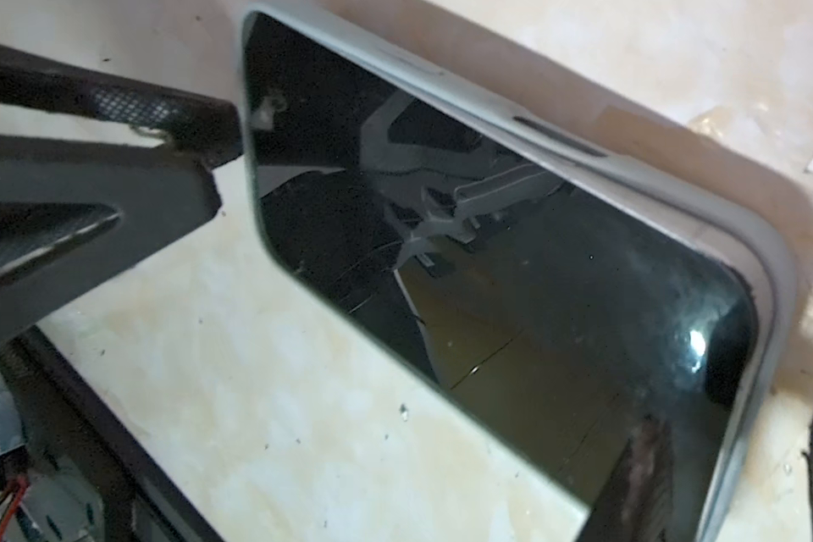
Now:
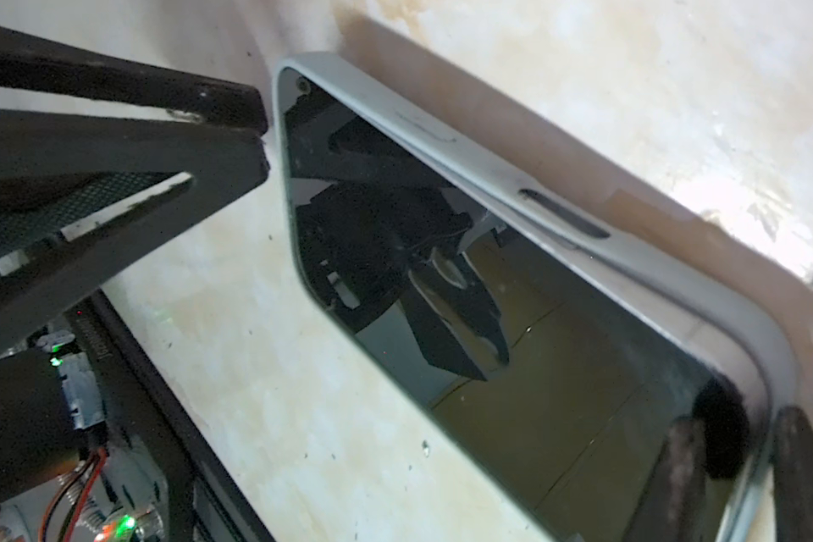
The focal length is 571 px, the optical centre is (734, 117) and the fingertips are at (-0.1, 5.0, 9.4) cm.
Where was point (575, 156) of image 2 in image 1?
[560, 80]
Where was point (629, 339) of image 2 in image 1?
[634, 246]
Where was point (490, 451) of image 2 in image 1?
[479, 393]
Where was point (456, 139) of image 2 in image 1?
[441, 72]
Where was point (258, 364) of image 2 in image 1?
[209, 355]
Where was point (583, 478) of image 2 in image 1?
[580, 401]
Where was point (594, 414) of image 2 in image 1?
[591, 331]
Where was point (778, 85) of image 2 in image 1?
out of view
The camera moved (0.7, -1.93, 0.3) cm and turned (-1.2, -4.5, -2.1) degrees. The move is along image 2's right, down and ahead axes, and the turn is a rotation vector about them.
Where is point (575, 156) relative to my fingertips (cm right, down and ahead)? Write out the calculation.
Same point in image 1: (560, 80)
Lens distortion: small
With the camera's turn undone = (560, 80) rotated by (1.2, 4.5, 2.1) degrees = (609, 63)
Disparity in y = 63 - 156 = -93 px
Pixels from centre = 63 - 117 = -54 px
Depth = (focal length * move down - pixels from centre * move ahead) / disparity = (571 * (-1.93) - (-54) * 0.3) / (-93) = (-1102.03 - (-16.2)) / (-93) = -1085.83 / (-93) = 11.7 cm
Right of the camera = (x - centre x) * depth / focal length = (575 - 734) * 11.7 / 571 = -3.3 cm
Down from the camera = (y - centre y) * depth / focal length = (156 - 117) * 11.7 / 571 = 0.8 cm
From the fingertips = (right, down, depth) - fingertips = (-3.3, 0.8, 11.7) - (-0.1, 5.0, 9.4) = (-3.2, -4.2, 2.3) cm
Between the fingers? no
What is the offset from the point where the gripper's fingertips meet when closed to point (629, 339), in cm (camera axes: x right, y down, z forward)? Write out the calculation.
Same point in image 1: (634, 246)
Lens distortion: small
With the camera's turn undone = (634, 246) rotated by (1.2, 4.5, 2.1) degrees = (676, 229)
Disparity in y = 229 - 339 = -110 px
Pixels from centre = 229 - 117 = 112 px
Depth = (focal length * move down - pixels from centre * move ahead) / disparity = (571 * (-1.93) - 112 * 0.3) / (-110) = (-1102.03 - 33.6) / (-110) = -1135.63 / (-110) = 10.3 cm
Right of the camera: about -1.9 cm
Down from the camera: about 3.8 cm
From the fingertips = (right, down, depth) - fingertips = (-1.9, 3.8, 10.3) - (-0.1, 5.0, 9.4) = (-1.8, -1.2, 0.9) cm
Between the fingers? maybe
